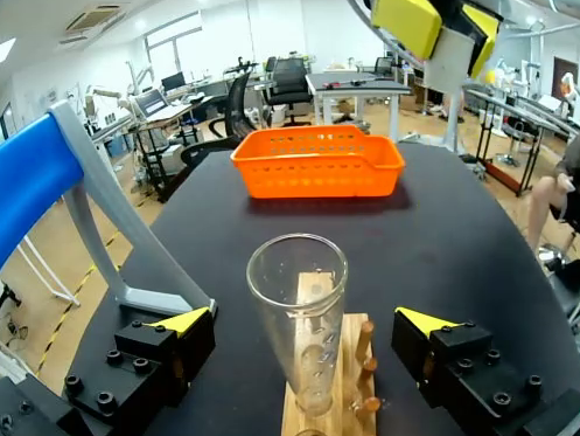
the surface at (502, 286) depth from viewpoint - 23.2 centimeters
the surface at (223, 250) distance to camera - 35.9 centimeters
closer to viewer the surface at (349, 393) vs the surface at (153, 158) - The surface at (349, 393)
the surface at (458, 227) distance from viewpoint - 33.4 centimeters
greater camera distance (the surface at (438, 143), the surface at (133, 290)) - The surface at (438, 143)
